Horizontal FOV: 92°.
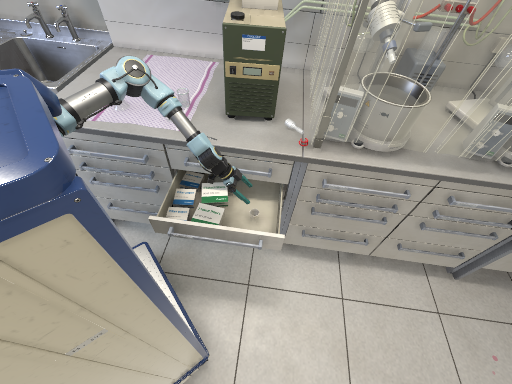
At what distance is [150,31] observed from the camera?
1495 millimetres

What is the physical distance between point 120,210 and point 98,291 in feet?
4.531

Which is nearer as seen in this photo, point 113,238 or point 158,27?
point 113,238

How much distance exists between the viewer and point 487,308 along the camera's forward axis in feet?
5.203

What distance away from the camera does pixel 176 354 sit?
81.0 cm

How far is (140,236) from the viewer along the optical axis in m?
1.750

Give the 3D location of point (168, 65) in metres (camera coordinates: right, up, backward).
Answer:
(-0.521, 0.753, -1.477)

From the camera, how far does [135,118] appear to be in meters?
1.137

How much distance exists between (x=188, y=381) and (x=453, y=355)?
1.472 m

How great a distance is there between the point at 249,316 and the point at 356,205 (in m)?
0.891

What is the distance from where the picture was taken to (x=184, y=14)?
140.4cm

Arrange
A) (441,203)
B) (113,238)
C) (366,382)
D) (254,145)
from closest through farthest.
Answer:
(113,238)
(254,145)
(441,203)
(366,382)

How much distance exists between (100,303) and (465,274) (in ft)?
6.782

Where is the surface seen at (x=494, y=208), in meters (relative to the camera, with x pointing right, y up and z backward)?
(1.084, -0.075, -1.127)

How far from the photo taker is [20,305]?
0.264 m

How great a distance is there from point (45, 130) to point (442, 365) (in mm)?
1962

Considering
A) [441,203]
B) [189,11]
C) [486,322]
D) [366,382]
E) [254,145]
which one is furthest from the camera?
[486,322]

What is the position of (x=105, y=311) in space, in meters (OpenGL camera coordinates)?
(-0.228, -0.181, -0.375)

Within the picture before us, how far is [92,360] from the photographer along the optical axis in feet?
1.492

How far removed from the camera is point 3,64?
154.5 cm

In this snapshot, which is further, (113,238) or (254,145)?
(254,145)

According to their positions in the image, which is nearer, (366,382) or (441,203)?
(441,203)

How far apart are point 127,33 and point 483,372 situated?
2.836 m
